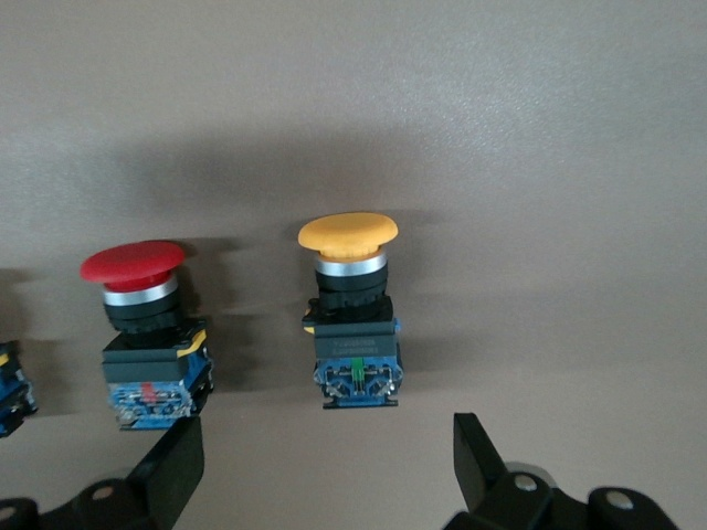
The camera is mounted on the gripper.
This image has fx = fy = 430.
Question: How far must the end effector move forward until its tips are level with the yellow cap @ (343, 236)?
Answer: 0.8 cm

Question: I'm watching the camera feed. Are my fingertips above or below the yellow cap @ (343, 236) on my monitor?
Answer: below

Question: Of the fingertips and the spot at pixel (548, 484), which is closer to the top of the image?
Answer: the fingertips

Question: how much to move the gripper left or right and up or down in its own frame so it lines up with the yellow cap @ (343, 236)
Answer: 0.6 cm to the right / 7.1 cm up

